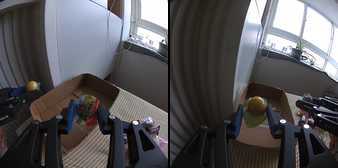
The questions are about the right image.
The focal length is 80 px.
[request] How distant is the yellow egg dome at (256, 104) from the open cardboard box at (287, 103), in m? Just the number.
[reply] 0.214
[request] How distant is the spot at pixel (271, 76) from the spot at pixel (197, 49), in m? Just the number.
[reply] 0.766
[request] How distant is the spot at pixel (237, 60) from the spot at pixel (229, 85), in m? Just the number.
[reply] 0.068
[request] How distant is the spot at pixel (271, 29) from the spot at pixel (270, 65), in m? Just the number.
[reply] 0.941
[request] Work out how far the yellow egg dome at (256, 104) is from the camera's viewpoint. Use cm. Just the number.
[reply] 10.5
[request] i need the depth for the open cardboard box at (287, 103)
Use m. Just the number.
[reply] 0.274
